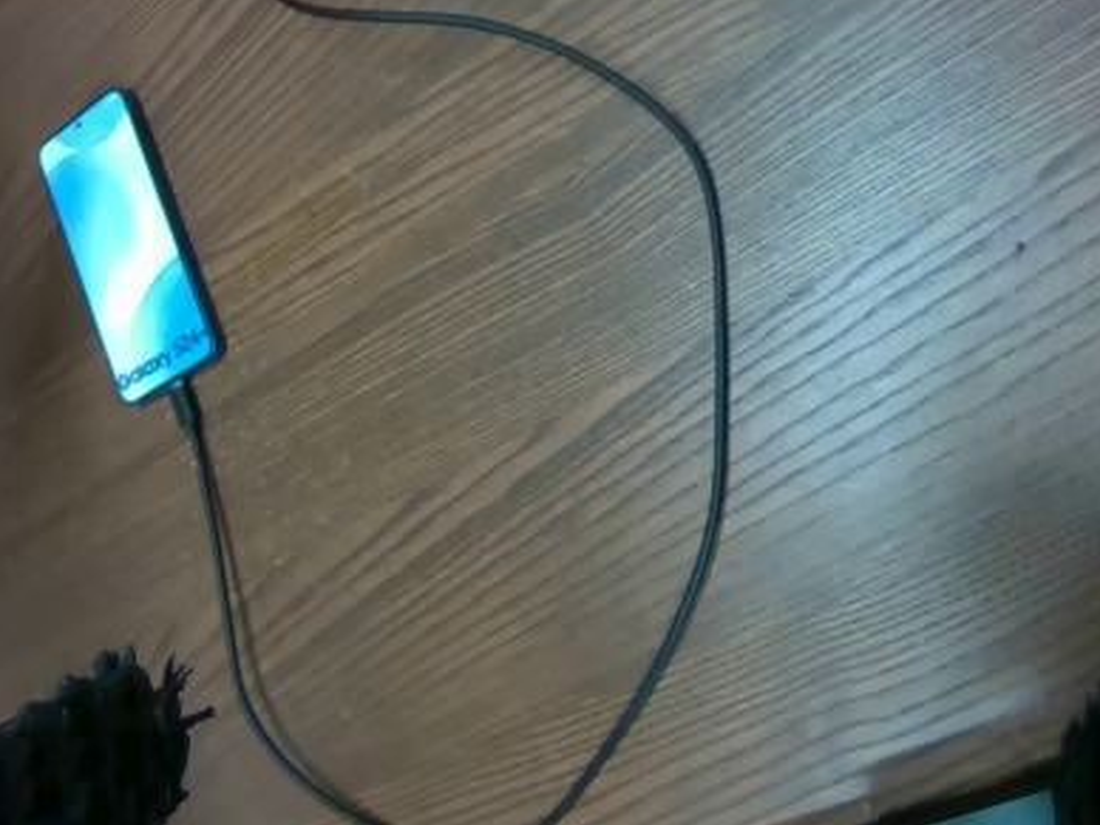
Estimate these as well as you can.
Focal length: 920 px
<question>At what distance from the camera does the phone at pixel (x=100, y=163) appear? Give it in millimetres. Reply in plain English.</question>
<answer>The distance between the lens and the phone at pixel (x=100, y=163) is 491 mm.</answer>
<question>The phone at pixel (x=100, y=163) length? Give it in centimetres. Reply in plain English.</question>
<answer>The length of the phone at pixel (x=100, y=163) is about 16 cm.</answer>
